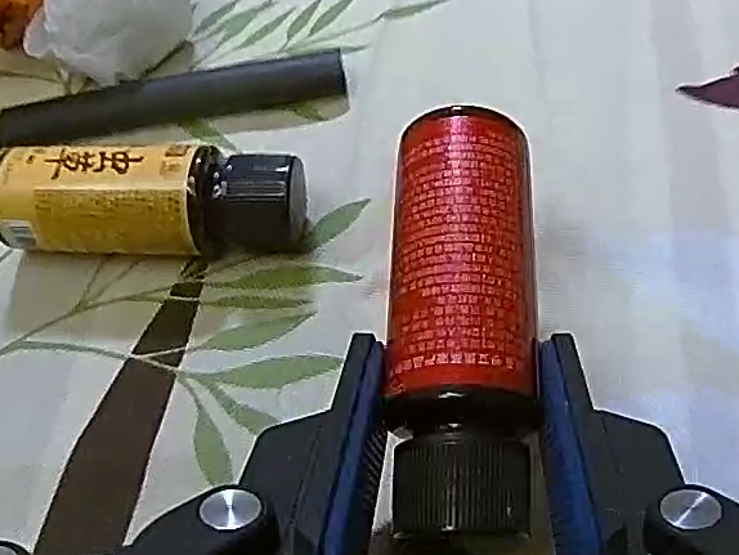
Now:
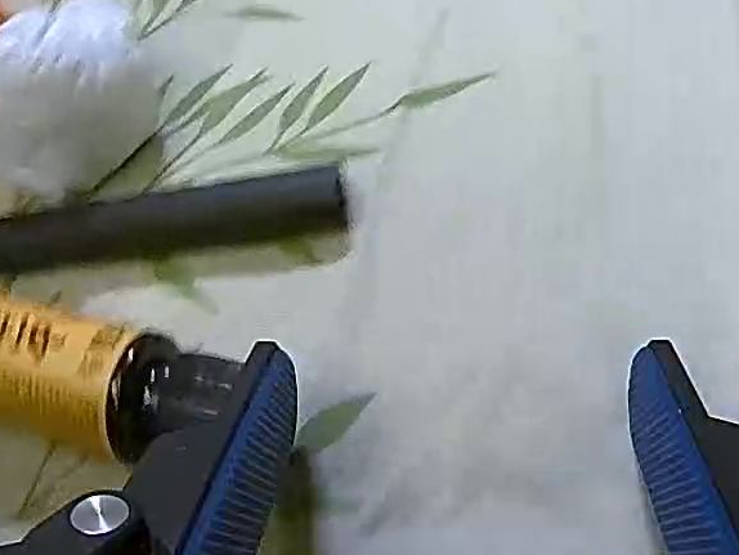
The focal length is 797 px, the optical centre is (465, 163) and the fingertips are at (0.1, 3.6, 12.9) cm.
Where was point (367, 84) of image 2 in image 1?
[356, 5]
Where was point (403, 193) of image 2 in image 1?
[385, 76]
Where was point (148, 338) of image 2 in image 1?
[208, 150]
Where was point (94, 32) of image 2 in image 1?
out of view
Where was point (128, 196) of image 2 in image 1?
[172, 75]
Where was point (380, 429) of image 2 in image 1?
[373, 226]
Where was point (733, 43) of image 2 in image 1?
out of view
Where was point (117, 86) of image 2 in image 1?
out of view
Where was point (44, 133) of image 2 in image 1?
[105, 26]
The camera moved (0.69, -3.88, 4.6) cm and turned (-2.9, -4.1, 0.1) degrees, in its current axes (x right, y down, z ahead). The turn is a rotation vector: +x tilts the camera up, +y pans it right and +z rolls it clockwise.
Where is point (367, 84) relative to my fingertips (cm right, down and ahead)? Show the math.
Same point in image 1: (356, 5)
Lens distortion: small
With the camera's turn undone = (356, 5) rotated by (2.9, 4.1, -0.1) degrees = (412, -36)
Disparity in y = -36 − 84 = -120 px
Pixels from centre = -36 − 163 = -199 px
Depth = (focal length × move down − pixels from centre × move ahead) / disparity = (797 × (-3.88) − (-199) × 4.6) / (-120) = (-3092.36 − (-915.4)) / (-120) = -2176.96 / (-120) = 18.1 cm
Right of the camera = (x − centre x) × depth / focal length = (367 − 465) × 18.1 / 797 = -2.2 cm
Down from the camera = (y − centre y) × depth / focal length = (84 − 163) × 18.1 / 797 = -1.8 cm
Offset = (right, down, depth) − fingertips = (-2.2, -1.8, 18.1) − (0.1, 3.6, 12.9) = (-2.3, -5.4, 5.2) cm
Between the fingers? no
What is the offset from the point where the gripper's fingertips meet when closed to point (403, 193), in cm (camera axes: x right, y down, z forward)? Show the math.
Same point in image 1: (385, 76)
Lens distortion: small
With the camera's turn undone = (385, 76) rotated by (2.9, 4.1, -0.1) degrees = (442, 35)
Disparity in y = 35 − 193 = -158 px
Pixels from centre = 35 − 163 = -128 px
Depth = (focal length × move down − pixels from centre × move ahead) / disparity = (797 × (-3.88) − (-128) × 4.6) / (-158) = (-3092.36 − (-588.8)) / (-158) = -2503.56 / (-158) = 15.8 cm
Right of the camera = (x − centre x) × depth / focal length = (403 − 465) × 15.8 / 797 = -1.2 cm
Down from the camera = (y − centre y) × depth / focal length = (193 − 163) × 15.8 / 797 = 0.6 cm
Offset = (right, down, depth) − fingertips = (-1.2, 0.6, 15.8) − (0.1, 3.6, 12.9) = (-1.3, -3.0, 2.9) cm
Between the fingers? no
